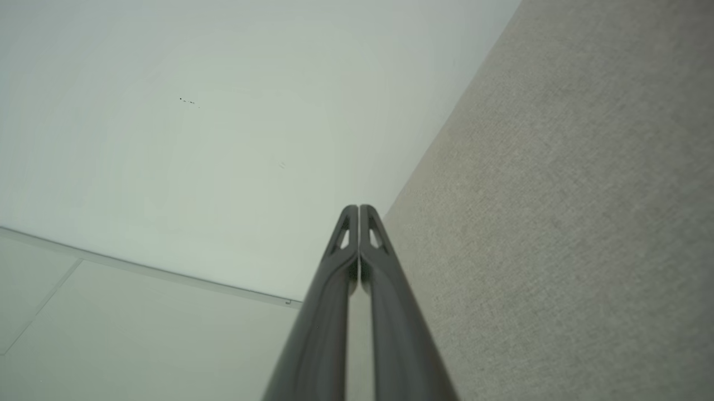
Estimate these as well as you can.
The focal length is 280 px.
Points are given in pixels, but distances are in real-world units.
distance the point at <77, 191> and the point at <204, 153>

Best guess: 41.1 centimeters.

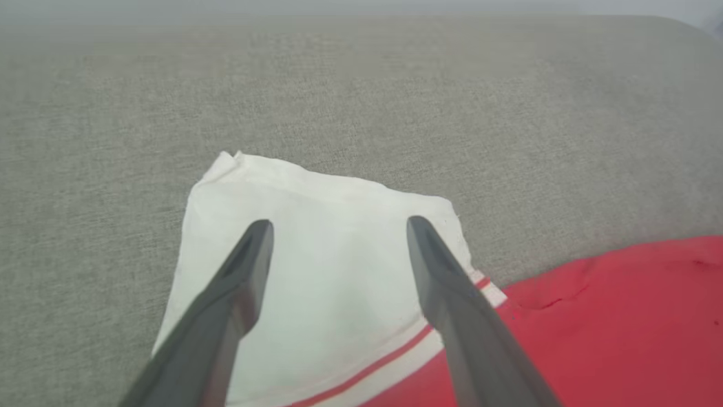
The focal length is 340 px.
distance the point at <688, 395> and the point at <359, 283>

Best guess: 21.2 centimeters.

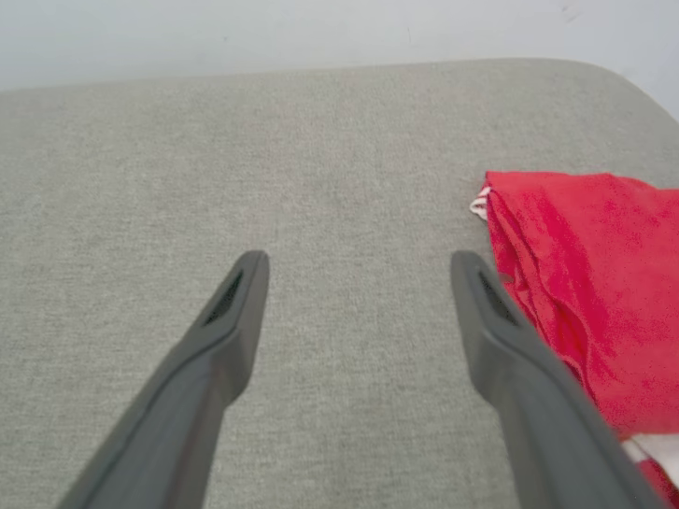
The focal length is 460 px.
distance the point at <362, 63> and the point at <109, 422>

Best guess: 54.6 centimeters.

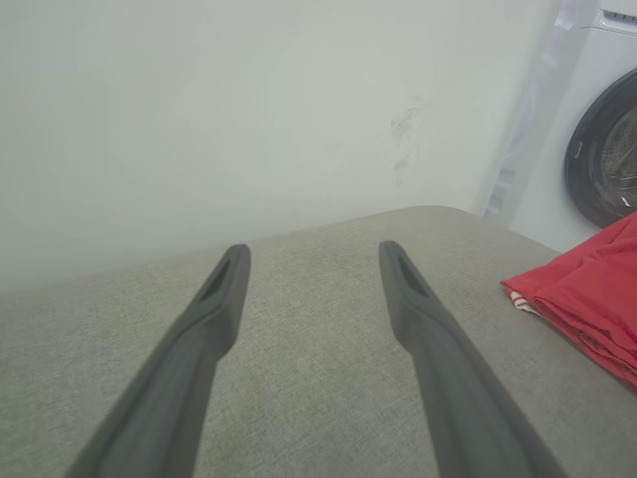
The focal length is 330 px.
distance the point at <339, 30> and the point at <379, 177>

Best guess: 31.4 centimeters.

